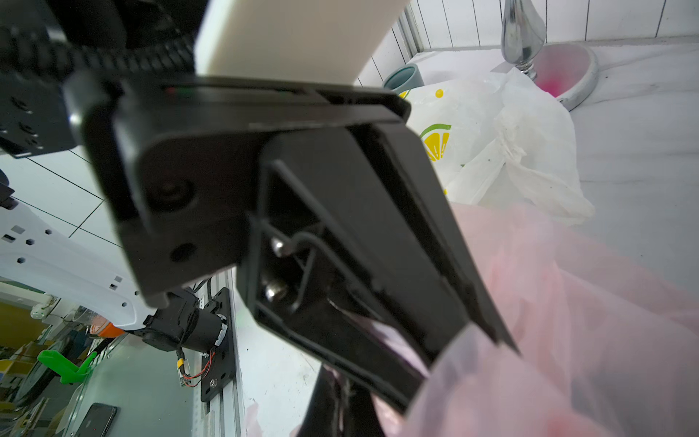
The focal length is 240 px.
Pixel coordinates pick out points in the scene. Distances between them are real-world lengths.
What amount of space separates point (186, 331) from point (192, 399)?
12.2 centimetres

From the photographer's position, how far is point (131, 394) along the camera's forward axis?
0.532 meters

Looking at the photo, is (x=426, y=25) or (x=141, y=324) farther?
(x=426, y=25)

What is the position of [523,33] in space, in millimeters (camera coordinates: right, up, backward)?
(233, 219, -310)

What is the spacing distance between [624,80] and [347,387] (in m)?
0.482

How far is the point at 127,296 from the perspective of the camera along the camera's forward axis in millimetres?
330

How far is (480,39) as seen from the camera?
533 mm

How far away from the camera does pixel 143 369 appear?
559mm

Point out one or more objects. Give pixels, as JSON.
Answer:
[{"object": "white lemon-print bag", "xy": [492, 144]}]

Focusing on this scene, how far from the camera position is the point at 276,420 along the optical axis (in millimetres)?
314

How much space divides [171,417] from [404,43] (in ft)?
3.101

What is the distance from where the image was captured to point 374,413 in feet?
0.203

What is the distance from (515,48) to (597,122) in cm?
13.3

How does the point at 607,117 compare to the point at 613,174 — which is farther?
the point at 607,117

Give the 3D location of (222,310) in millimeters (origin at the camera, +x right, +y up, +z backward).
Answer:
(-239, -175, -494)

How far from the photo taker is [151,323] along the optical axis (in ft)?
1.158

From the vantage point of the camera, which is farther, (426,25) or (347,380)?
(426,25)

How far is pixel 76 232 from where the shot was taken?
54.9cm
